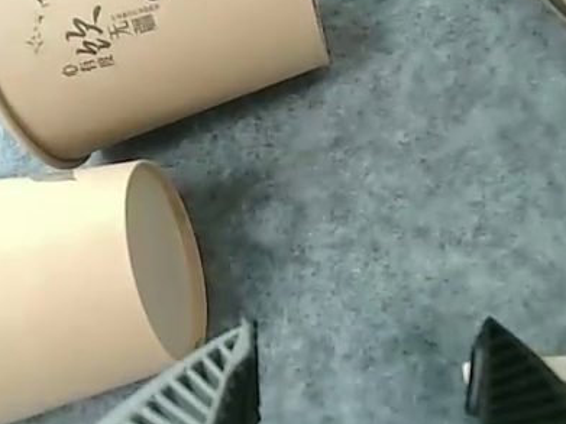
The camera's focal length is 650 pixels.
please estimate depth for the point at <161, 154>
about 19.5 cm
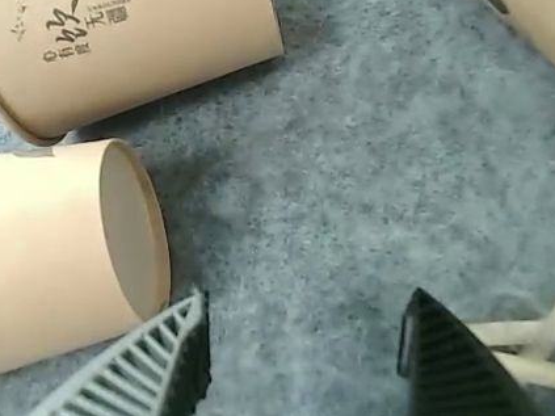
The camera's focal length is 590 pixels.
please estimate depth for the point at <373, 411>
about 14.8 cm
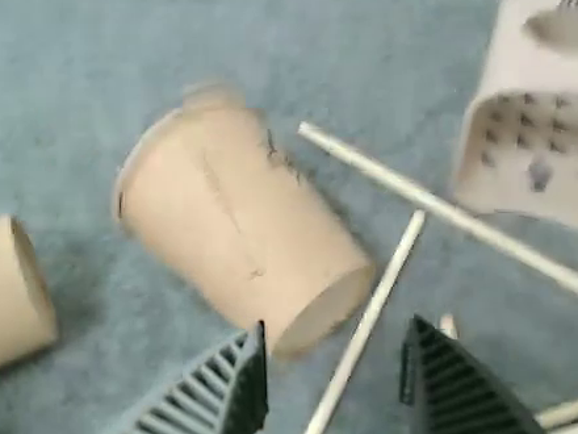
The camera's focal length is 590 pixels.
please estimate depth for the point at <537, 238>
about 24.2 cm
